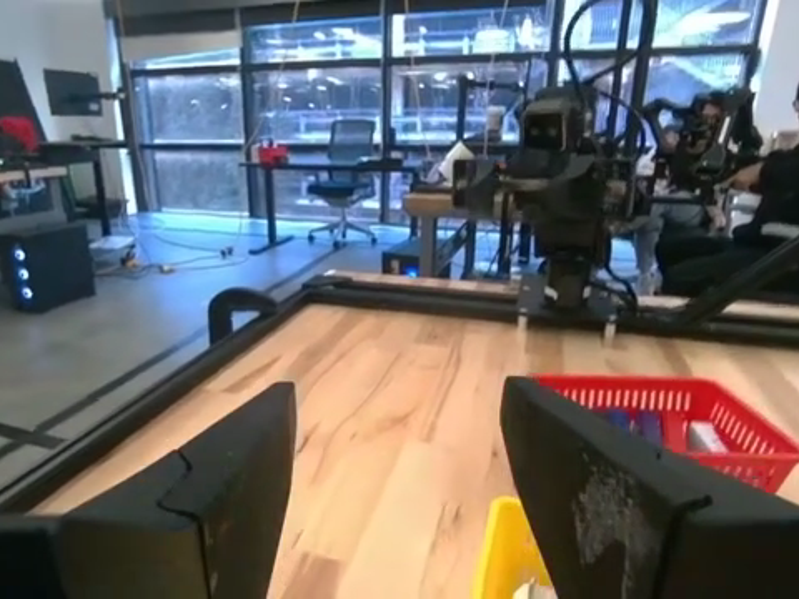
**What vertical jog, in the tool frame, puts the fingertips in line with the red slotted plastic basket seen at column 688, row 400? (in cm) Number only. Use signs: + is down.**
16.6

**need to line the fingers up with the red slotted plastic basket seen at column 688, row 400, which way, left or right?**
right

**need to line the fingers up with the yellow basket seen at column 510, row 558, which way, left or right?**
right

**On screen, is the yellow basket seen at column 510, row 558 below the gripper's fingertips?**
yes

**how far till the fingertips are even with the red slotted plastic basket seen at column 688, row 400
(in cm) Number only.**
28.6

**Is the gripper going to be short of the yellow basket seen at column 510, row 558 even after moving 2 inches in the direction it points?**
yes

